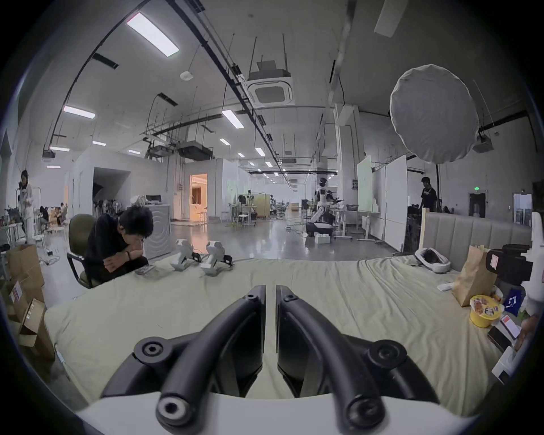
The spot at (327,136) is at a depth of 6.23 m.
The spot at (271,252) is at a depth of 2.97 m.
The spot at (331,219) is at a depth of 4.36 m.
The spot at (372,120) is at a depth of 5.28 m.
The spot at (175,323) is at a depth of 0.38 m.
